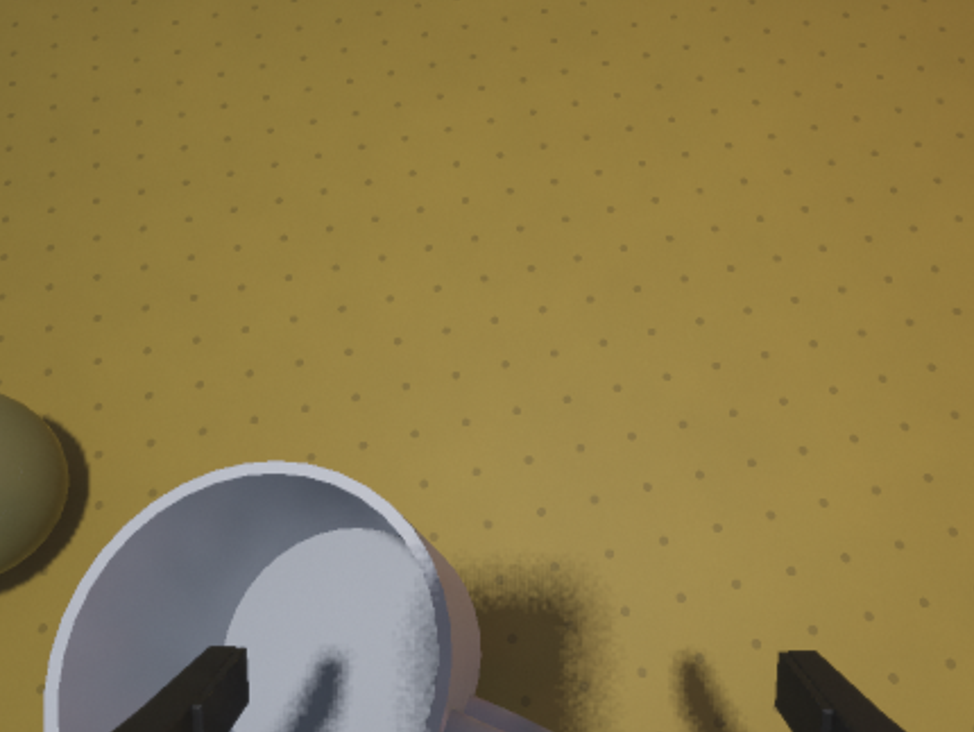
(1) Does the mug at [309, 656] lie on the left-hand or right-hand side of the gripper?
Solution: My answer: left.
(2) How far laterally do the gripper fingers have to travel to be aligned with the spot at pixel [370, 143]?
Solution: About 6.4 centimeters left, I think.
(3) depth from camera for the mug at [309, 656]
Solution: Somewhere near 22.2 centimeters.
(4) Tool tip moves 10 centimeters along its heading. Still short of the spot at pixel [370, 143] afterwards? (Y/N)
Solution: Y
